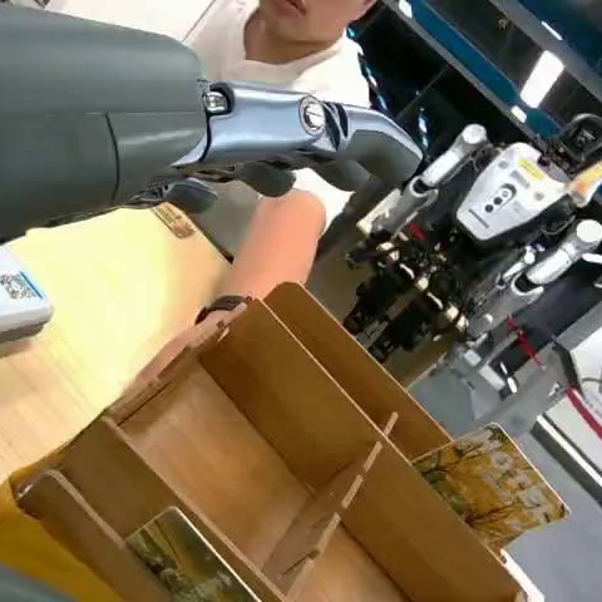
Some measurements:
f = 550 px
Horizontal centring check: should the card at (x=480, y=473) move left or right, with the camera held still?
left
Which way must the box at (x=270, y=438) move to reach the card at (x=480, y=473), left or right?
right
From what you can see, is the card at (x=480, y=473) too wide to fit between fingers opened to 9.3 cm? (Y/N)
N
